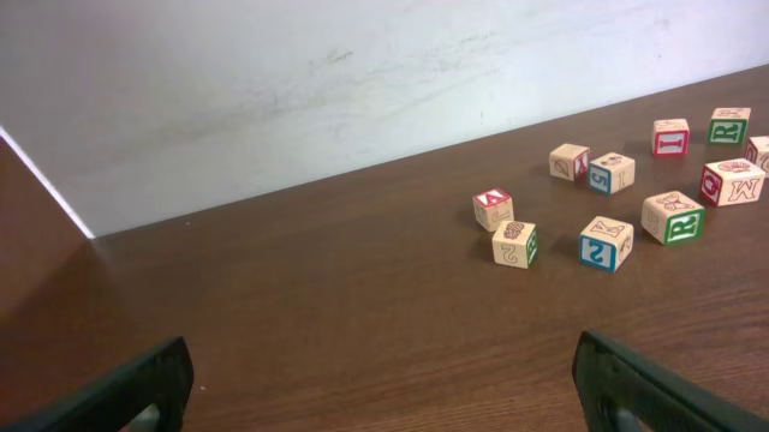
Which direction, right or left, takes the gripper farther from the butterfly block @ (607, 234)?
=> Left.
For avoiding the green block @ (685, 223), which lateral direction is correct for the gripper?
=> Left.
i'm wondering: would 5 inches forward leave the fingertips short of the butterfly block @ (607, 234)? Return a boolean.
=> True
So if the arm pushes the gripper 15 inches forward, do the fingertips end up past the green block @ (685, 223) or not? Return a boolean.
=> True
